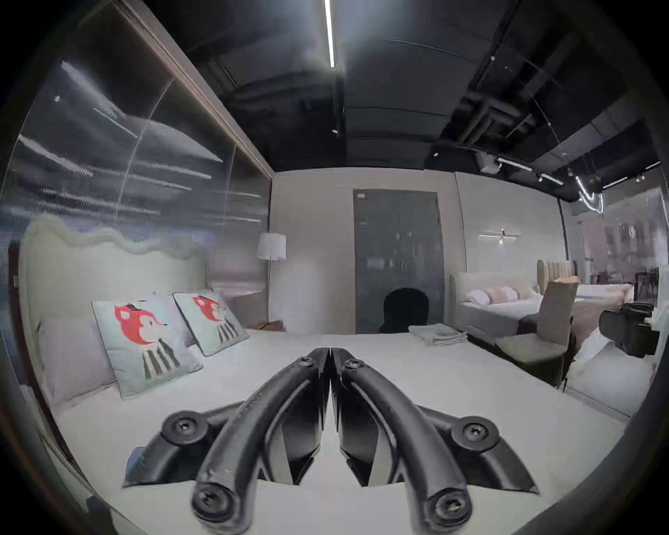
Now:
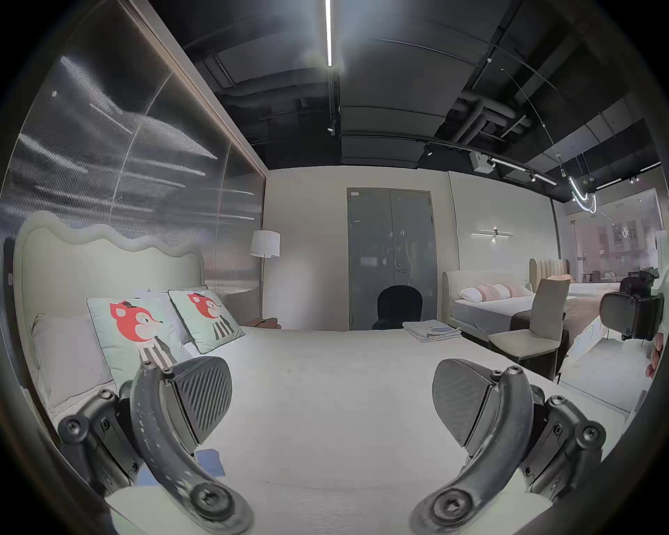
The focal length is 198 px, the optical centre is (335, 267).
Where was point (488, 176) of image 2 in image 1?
[495, 176]
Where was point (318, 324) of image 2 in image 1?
[324, 327]
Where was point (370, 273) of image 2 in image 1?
[376, 275]
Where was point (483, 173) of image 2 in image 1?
[489, 174]
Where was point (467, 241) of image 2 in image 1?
[474, 242]
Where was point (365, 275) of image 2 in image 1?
[372, 277]
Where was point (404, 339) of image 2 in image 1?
[409, 343]
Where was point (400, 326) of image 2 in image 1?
[406, 330]
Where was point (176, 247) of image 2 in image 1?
[182, 250]
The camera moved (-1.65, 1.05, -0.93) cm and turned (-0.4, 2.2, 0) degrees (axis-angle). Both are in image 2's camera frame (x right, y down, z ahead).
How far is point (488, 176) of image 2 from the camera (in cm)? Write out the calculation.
In image 1: (495, 176)
Lens distortion: too large to triangulate
Estimated depth ~ 304.4 cm
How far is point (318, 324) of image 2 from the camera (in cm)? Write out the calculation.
In image 1: (324, 327)
Lens distortion: small
With the camera's turn undone = (324, 327) rotated by (0.4, -2.2, 0) degrees = (316, 326)
Parallax in x = 316 - 318 = -2 px, too small to triangulate
Estimated depth ~ 297.3 cm
